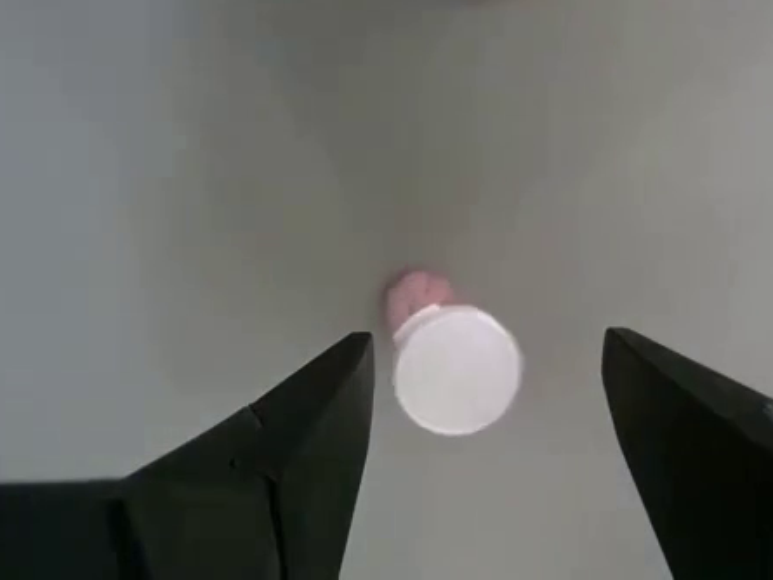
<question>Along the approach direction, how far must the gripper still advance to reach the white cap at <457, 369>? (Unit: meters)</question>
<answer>0.007 metres in the pointing direction.</answer>
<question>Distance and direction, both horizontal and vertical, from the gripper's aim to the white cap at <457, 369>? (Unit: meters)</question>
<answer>Move 0.008 metres to the left and 0.006 metres down to align with the white cap at <457, 369>.</answer>
